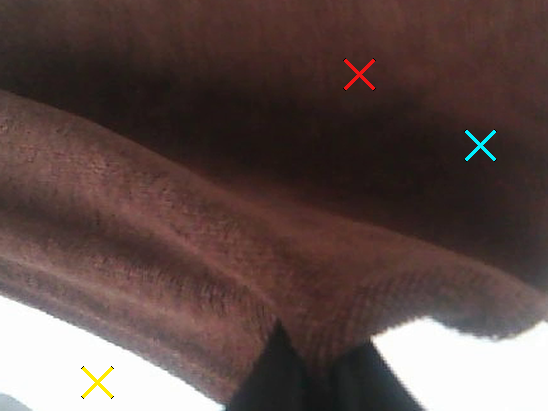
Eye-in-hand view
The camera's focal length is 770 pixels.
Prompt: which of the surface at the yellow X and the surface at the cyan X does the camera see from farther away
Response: the surface at the yellow X

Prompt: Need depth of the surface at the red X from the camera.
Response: 20 centimetres

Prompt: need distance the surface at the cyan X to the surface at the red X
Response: 4 centimetres

